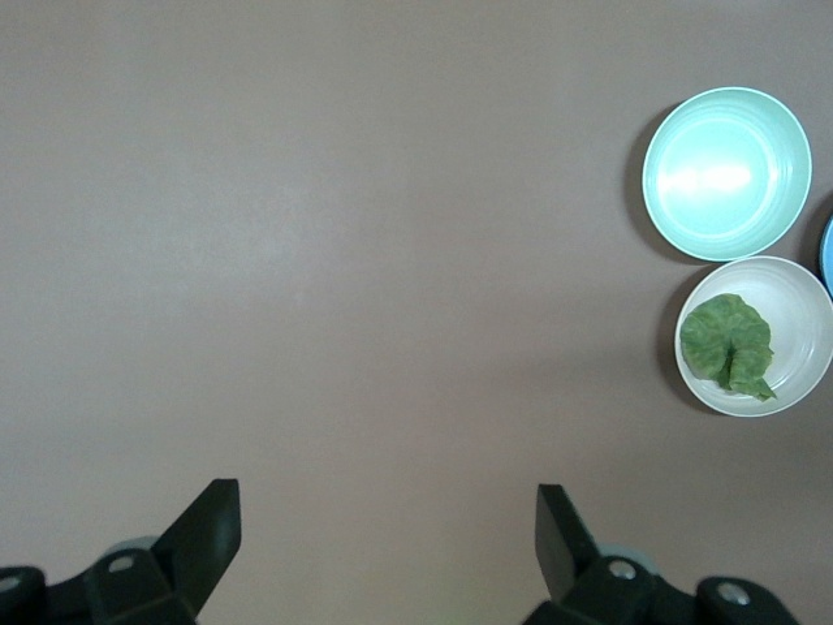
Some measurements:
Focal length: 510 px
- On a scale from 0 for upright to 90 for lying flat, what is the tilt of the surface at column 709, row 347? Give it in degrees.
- 84°
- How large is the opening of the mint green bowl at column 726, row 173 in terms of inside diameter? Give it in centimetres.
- 19 cm
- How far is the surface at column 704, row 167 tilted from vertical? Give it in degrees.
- 89°
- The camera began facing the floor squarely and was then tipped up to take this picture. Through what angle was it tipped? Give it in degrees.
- 6°
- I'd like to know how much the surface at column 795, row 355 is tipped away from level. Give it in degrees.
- 5°
